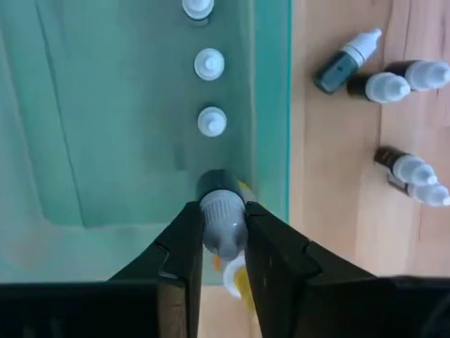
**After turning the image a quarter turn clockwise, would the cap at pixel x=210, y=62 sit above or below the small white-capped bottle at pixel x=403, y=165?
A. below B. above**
B

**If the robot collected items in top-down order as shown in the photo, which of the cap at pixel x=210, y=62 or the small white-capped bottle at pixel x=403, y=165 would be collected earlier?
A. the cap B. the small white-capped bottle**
A

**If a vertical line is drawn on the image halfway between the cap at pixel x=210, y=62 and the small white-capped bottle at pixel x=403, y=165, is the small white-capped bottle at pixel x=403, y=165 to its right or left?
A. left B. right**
B

